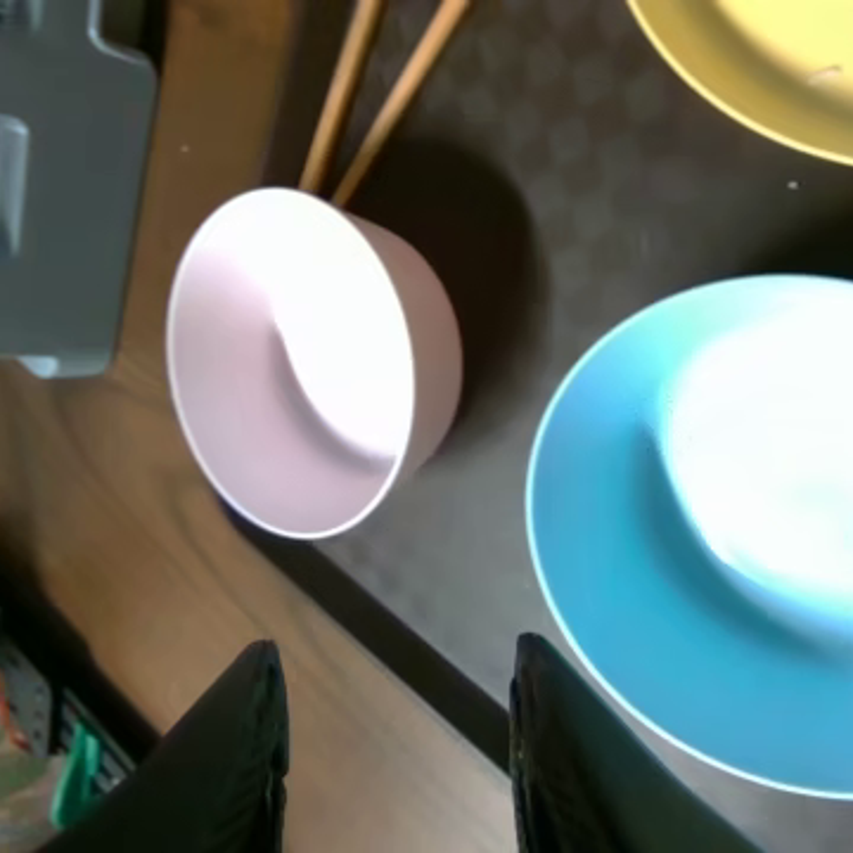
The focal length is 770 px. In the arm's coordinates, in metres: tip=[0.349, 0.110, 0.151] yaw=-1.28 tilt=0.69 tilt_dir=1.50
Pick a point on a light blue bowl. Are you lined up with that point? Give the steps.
Light blue bowl: at (832, 726)
Going straight down, the gripper lands at: (724, 459)
Error right in the picture ≈ 0.037 m
Error up in the picture ≈ -0.056 m
Picture right, in the arm's axes = (cos(yaw), sin(yaw)) = (cos(-1.28), sin(-1.28)) = (0.287, -0.958)
Picture up, in the arm's axes = (-sin(yaw), cos(yaw)) = (0.958, 0.287)
Move = error right × picture right + error up × picture up = 0.037 × (0.287, -0.958) + (-0.056) × (0.958, 0.287) = (-0.043, -0.052) m
Target = tip + move = (0.349, 0.110) + (-0.043, -0.052) = (0.306, 0.058) m
Length of the move = √((-0.043)² + (-0.052)²) = 0.067 m
Lined up (within 0.02 m)? 0.067 ≥ 0.02, so no
